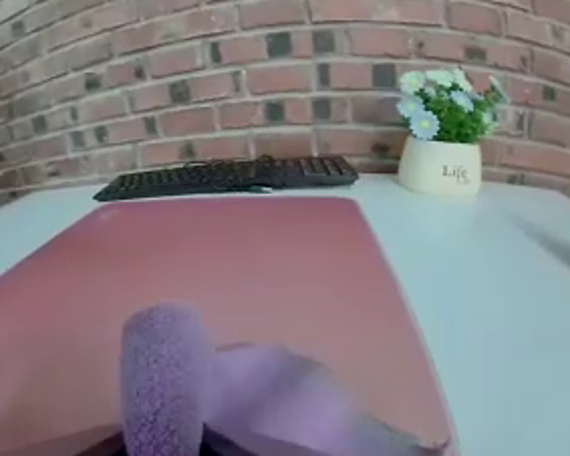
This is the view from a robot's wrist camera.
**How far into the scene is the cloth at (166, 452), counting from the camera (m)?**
The cloth at (166, 452) is at a depth of 0.069 metres.

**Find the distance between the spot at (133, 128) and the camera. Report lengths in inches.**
The camera is separated from the spot at (133, 128) by 22.7 inches.

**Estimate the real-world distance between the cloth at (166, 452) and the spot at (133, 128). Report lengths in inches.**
Going straight from the cloth at (166, 452) to the spot at (133, 128) covers 25.2 inches.

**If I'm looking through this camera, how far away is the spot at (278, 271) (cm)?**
The camera sees the spot at (278, 271) at a depth of 27.0 centimetres.

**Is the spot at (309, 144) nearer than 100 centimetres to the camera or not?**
Yes.

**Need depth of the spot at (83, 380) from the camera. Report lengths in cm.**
The spot at (83, 380) is at a depth of 14.1 centimetres.

